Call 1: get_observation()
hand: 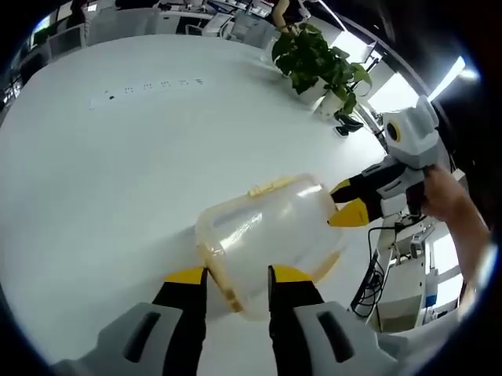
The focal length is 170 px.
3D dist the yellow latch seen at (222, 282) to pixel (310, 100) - 60.4 centimeters
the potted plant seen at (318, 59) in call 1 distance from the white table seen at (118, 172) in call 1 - 54.7 centimeters
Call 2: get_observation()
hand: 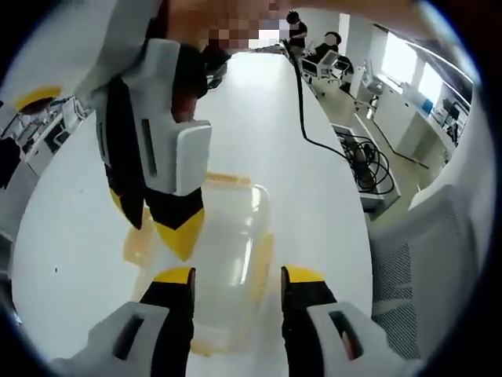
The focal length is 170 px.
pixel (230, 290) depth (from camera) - 17.4 centimeters
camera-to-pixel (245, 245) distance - 20.8 centimeters
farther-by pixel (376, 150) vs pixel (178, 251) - 28.1 centimeters
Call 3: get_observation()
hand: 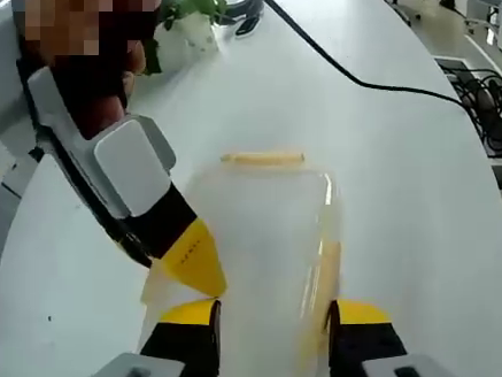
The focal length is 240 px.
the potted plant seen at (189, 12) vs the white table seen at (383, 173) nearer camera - the white table
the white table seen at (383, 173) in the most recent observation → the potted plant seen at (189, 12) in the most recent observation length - 49.6 centimeters
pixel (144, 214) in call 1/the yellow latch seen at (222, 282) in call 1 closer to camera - the yellow latch seen at (222, 282) in call 1
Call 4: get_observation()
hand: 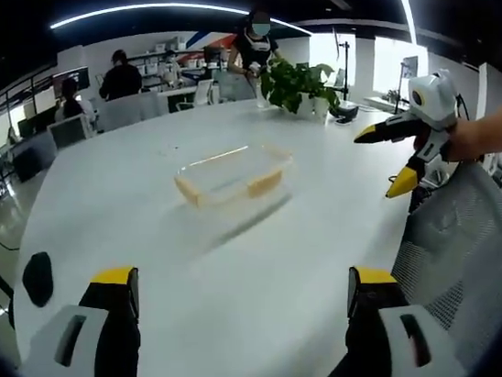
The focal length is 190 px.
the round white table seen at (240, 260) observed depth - 23.4 centimeters
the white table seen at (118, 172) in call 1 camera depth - 16.8 centimeters
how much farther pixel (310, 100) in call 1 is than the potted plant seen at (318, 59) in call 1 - 16.1 centimeters
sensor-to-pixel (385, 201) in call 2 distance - 34.4 centimeters
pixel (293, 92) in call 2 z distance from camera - 49.5 centimeters
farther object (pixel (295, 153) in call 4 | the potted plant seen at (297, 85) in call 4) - the potted plant seen at (297, 85) in call 4
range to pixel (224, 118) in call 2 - 38.3 centimeters
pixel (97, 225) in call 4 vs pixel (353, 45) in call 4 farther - pixel (353, 45) in call 4
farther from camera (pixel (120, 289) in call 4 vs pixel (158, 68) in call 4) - pixel (158, 68) in call 4
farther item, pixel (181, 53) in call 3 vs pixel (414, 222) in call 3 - pixel (181, 53) in call 3
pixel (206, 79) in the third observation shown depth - 42.0 centimeters
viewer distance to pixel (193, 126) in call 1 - 25.3 centimeters
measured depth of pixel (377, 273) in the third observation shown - 16.5 centimeters
